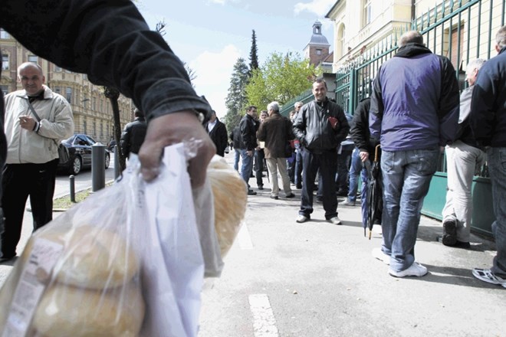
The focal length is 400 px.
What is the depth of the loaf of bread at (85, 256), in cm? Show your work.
Endpoints: (30, 252), (137, 263)
Real size ≈ 22.1 cm
Size in the image = √((137 − 30)² + (263 − 252)²) = 108 px
Distance = focal length × real size / size in the image = 400 × 22.1 / 108 = 81.9 cm
